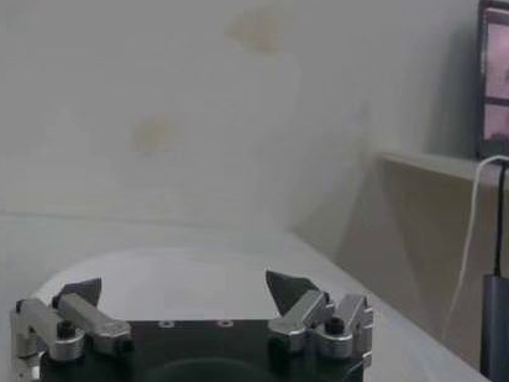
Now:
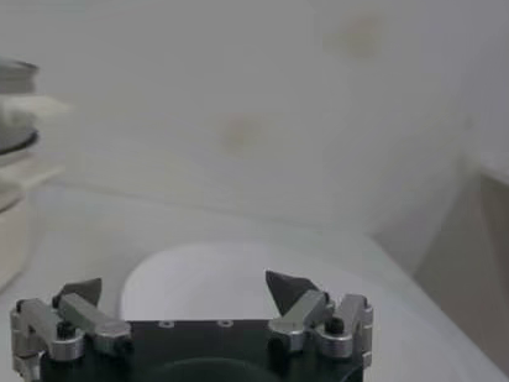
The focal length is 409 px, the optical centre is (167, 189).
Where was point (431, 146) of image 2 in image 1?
[336, 137]
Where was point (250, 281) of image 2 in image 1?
[176, 289]
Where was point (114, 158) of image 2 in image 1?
[8, 171]
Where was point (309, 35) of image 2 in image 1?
[212, 28]
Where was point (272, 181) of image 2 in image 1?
[187, 183]
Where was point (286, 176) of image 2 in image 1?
[201, 177]
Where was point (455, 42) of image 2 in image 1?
[346, 36]
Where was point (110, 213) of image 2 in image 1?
[6, 232]
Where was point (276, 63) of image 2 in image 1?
[181, 58]
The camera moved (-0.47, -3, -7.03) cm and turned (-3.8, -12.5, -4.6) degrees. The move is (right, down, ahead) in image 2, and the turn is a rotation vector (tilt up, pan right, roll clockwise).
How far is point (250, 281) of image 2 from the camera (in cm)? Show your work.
Match in image 1: (176, 289)
Lens distortion: small
Without the rotation = (176, 289) rotated by (3.8, 12.5, 4.6) degrees = (259, 267)
Shift in y = 267 − 281 = -14 px
Pixels from centre = 267 − 189 = 78 px
Depth = (focal length × move down − pixels from centre × move ahead) ÷ shift = (409 × (-3) − 78 × (-7.03)) ÷ (-14) = (-1227 − (-548.34)) ÷ (-14) = -678.66 ÷ (-14) = 48.5 cm
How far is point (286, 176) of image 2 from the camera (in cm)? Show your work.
Match in image 1: (201, 177)
Lens distortion: small
Without the rotation = (201, 177) rotated by (3.8, 12.5, 4.6) degrees = (296, 155)
Shift in y = 155 − 176 = -21 px
Pixels from centre = 155 − 189 = -34 px
Depth = (focal length × move down − pixels from centre × move ahead) ÷ shift = (409 × (-3) − (-34) × (-7.03)) ÷ (-21) = (-1227 − 239.02) ÷ (-21) = -1466.02 ÷ (-21) = 69.8 cm
